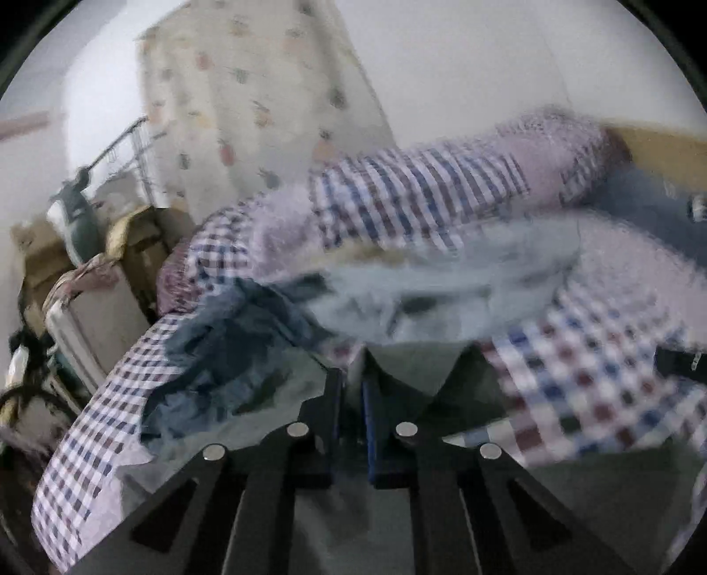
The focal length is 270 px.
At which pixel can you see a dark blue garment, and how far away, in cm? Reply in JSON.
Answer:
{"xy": [230, 350], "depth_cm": 36.1}

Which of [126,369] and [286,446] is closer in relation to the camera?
[286,446]

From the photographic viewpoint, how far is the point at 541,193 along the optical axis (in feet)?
2.02

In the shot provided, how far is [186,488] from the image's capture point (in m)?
0.05

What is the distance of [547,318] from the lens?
0.31 meters

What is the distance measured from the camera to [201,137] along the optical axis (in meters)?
1.03

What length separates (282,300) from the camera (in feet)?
1.36

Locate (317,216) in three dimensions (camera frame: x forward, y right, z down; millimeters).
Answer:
(701, -81, -244)

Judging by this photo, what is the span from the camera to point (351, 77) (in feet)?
2.90

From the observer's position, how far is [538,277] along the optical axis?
360mm

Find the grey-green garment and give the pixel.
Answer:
(416,367)

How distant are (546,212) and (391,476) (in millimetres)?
923

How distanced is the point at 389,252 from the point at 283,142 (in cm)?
87.8

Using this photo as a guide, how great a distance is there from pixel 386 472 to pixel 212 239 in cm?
85.6

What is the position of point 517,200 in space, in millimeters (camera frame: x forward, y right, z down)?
(634, 491, -310)

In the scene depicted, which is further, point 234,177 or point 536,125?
point 234,177

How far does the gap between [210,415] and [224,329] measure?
0.412 feet

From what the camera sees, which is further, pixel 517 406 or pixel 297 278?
pixel 297 278

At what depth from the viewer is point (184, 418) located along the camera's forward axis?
1.048 ft
